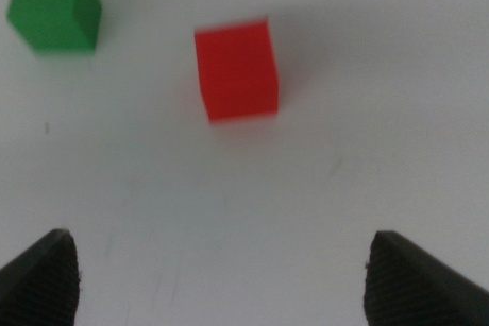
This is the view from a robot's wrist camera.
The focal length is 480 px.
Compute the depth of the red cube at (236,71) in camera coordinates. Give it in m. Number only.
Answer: 0.298
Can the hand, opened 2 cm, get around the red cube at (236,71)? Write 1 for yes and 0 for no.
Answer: 0
